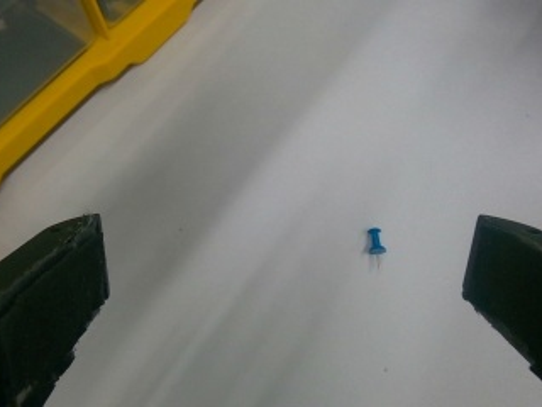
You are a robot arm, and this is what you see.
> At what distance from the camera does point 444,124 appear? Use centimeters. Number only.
23.9
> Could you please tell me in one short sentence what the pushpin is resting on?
The pushpin is resting on a plain, pale surface.
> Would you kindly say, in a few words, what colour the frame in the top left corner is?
Bright yellow
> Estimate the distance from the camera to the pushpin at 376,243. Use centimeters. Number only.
20.2
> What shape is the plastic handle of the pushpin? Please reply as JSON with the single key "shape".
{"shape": "spool-like"}
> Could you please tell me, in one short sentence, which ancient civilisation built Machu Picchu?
Machu Picchu was built by the Inca civilisation.
